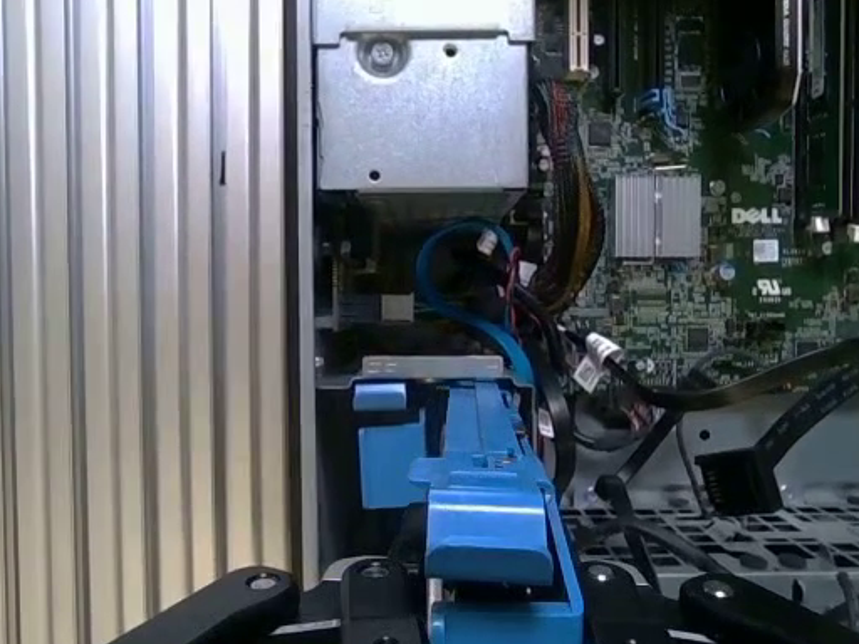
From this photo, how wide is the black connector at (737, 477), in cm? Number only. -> 1.5
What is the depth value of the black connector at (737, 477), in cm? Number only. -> 14.5
